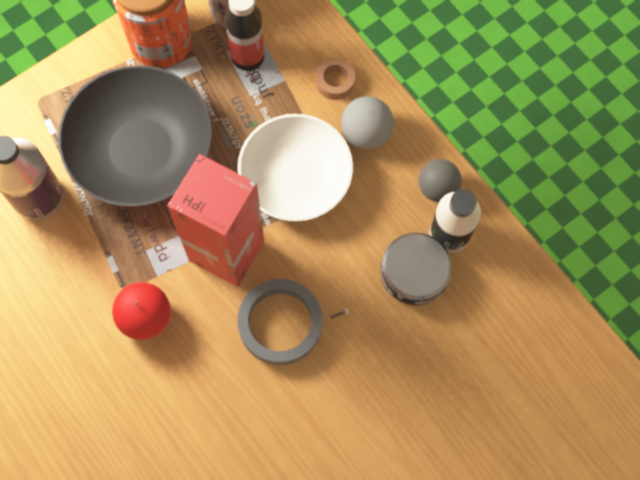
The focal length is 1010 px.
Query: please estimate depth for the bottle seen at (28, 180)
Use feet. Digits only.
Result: 3.8
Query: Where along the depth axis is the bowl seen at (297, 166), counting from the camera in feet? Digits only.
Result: 4.2
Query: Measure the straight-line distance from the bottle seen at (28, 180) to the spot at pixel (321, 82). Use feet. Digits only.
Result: 1.3
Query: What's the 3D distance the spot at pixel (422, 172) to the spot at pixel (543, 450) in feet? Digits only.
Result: 1.2
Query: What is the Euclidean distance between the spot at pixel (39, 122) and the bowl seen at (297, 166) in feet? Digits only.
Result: 1.1
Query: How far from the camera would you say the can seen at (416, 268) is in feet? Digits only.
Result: 4.0
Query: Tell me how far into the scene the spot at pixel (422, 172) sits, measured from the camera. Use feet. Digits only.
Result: 4.1
